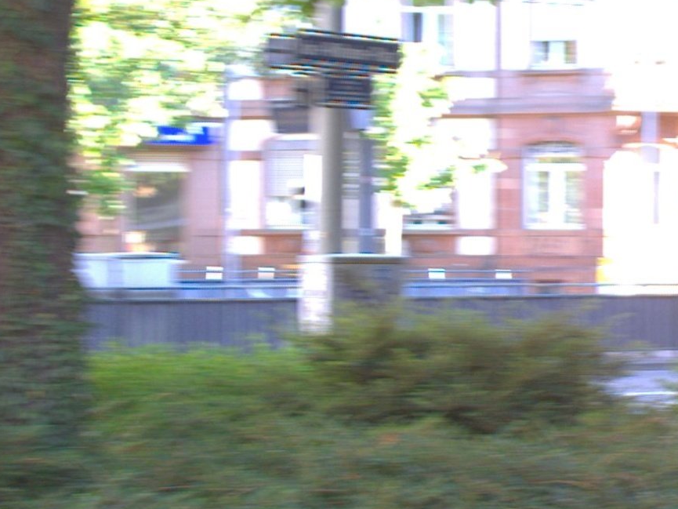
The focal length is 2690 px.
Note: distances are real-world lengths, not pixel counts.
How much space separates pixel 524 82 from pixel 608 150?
2723 mm

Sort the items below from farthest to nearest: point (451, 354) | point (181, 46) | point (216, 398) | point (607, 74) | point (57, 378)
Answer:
point (607, 74), point (181, 46), point (451, 354), point (216, 398), point (57, 378)

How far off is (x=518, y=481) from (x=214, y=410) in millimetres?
2865

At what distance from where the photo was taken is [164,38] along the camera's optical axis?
47589 mm

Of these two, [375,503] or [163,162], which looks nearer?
[375,503]

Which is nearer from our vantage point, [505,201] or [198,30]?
[198,30]

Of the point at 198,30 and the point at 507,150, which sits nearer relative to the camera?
the point at 198,30

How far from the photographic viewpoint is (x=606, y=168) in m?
62.3

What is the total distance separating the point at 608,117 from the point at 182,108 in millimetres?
13675

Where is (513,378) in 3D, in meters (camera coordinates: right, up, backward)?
(0.87, -0.61, -13.39)

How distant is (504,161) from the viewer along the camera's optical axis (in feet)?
197

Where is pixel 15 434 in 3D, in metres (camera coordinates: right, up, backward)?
(-1.25, -0.69, -10.50)

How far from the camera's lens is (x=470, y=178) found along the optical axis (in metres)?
60.1

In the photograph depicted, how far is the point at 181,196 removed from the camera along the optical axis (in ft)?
241

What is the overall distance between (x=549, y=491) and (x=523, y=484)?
118 mm

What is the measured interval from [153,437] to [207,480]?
172 centimetres

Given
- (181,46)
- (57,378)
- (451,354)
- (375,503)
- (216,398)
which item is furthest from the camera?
(181,46)

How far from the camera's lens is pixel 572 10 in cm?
6300

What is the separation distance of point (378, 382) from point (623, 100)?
4890 centimetres

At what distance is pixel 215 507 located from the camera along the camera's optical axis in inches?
394

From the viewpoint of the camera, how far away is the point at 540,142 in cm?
6323

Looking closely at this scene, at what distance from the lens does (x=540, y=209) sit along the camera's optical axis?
63.3m

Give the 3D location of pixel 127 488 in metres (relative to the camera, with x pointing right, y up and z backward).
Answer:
(-0.79, -0.87, -10.13)
